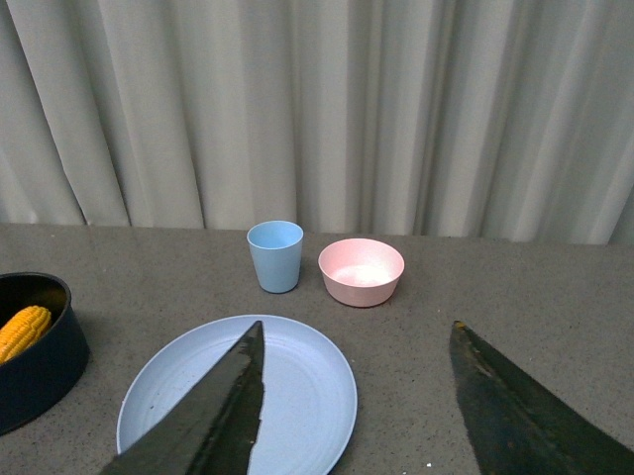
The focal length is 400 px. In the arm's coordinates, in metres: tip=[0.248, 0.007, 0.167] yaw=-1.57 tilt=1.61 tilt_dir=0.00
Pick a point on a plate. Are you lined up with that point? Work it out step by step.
Plate: pixel (309, 406)
Spot straight below the gripper: below the picture
Offset right in the picture ≈ -0.022 m
Offset up in the picture ≈ 0.198 m
Picture right, in the arm's axes = (cos(yaw), sin(yaw)) = (cos(-1.57), sin(-1.57)) = (0.001, -1.000)
Picture up, in the arm's axes = (-sin(yaw), cos(yaw)) = (1.000, 0.001)
Move = offset right * picture right + offset up * picture up = -0.022 * (0.001, -1.000) + 0.198 * (1.000, 0.001) = (0.198, 0.022) m
Goal = tip + move = (0.248, 0.007) + (0.198, 0.022) = (0.446, 0.029) m
Distance to move = sqrt(0.198^2 + 0.022^2) = 0.199 m
Lined up (within 0.02 m)? 0.199 >= 0.02, so no
